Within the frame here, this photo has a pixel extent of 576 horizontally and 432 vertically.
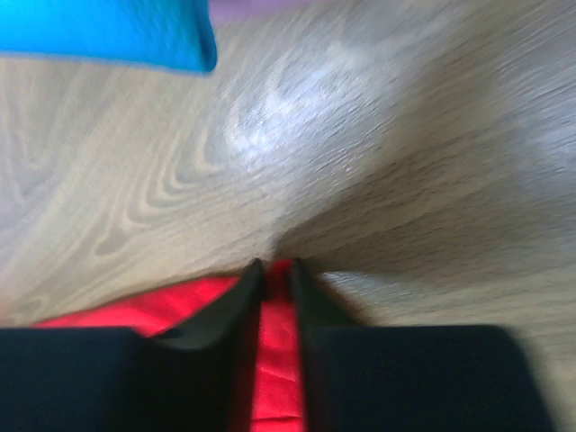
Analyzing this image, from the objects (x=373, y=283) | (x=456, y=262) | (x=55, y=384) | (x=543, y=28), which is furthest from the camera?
(x=373, y=283)

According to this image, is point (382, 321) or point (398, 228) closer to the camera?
point (398, 228)

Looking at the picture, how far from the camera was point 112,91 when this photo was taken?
147 millimetres

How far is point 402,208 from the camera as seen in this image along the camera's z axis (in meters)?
0.117

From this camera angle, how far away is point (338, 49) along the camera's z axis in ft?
0.329

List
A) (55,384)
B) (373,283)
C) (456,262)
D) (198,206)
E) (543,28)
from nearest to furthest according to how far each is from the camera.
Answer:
(55,384) < (543,28) < (456,262) < (373,283) < (198,206)

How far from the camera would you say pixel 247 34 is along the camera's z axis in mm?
110

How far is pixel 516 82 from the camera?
3.39 inches

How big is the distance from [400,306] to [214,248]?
0.088 m

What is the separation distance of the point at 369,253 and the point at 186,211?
8.6cm

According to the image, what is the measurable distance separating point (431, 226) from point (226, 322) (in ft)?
0.240

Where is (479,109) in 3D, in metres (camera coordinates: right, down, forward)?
(0.050, -0.029, 0.093)

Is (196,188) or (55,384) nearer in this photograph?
(55,384)

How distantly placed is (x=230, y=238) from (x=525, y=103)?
0.392ft

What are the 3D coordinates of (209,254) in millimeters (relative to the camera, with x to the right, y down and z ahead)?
(-40, 18, 174)

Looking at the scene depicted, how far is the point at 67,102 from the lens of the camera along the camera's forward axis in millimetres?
163

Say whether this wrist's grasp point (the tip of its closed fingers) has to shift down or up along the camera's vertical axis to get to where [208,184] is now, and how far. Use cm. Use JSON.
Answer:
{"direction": "up", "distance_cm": 3.4}

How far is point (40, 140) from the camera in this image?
18.8 cm

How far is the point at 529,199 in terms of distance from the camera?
98 millimetres

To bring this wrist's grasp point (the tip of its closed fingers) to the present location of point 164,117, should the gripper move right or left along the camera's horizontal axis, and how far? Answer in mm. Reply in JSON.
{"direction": "left", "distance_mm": 45}

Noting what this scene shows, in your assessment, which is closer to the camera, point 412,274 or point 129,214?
point 412,274

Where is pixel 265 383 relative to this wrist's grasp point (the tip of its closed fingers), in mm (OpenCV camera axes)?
(-7, 72, 45)

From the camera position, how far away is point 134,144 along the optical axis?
158 millimetres

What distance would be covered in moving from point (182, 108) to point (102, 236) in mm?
116

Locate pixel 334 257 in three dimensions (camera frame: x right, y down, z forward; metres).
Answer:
(0.017, 0.016, 0.140)

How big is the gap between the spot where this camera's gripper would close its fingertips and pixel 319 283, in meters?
0.021

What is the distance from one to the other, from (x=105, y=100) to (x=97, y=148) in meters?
0.029
